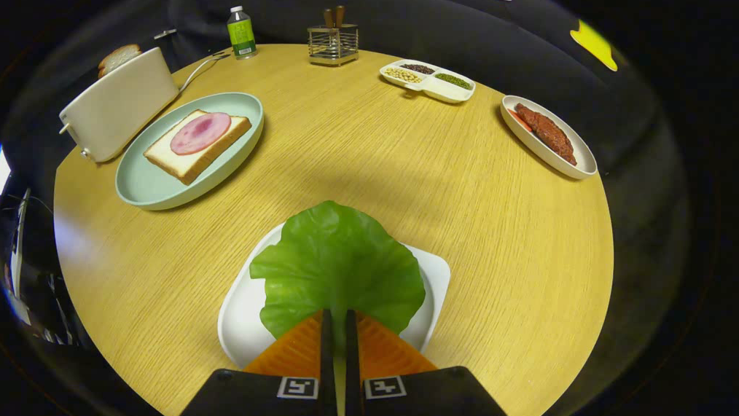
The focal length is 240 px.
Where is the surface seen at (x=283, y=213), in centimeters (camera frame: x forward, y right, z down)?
(18.9, -7.1, 0.5)

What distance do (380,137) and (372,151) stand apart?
0.030 meters

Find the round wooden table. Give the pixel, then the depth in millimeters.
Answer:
(380,160), 233 millimeters

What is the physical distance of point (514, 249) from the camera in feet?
0.612

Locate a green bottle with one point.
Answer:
(241,33)

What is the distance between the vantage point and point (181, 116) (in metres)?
0.232

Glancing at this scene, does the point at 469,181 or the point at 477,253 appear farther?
the point at 469,181

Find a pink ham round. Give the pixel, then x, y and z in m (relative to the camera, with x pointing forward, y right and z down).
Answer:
[200,140], at (0.199, -0.177, -0.088)

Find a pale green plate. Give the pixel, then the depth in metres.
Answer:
[149, 186], 0.177 metres

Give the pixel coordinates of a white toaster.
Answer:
(118, 106)

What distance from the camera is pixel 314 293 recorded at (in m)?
0.140

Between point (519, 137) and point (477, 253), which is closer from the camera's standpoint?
point (477, 253)

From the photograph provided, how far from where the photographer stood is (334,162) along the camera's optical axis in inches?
8.99

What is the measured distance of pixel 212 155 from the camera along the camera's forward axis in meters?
0.200

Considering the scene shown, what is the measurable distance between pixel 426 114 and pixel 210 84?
1.417 feet

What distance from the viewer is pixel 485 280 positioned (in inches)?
6.61

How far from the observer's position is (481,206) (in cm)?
21.1

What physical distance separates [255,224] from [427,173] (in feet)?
0.547

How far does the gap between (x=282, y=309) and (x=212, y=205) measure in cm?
13.0

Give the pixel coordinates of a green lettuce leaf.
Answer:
(336, 266)

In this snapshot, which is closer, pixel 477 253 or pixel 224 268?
pixel 224 268

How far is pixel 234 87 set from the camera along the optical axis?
0.330 meters

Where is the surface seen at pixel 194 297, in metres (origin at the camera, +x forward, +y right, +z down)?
(0.134, -0.132, 0.078)
